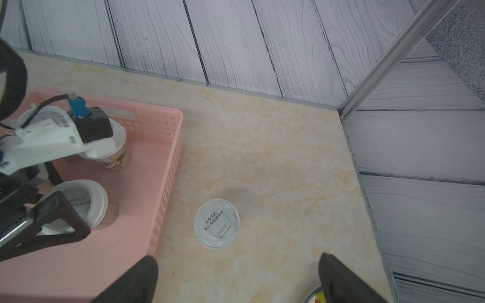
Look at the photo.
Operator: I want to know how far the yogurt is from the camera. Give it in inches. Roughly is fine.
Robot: 9 in.
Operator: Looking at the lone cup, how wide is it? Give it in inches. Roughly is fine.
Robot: 3 in.
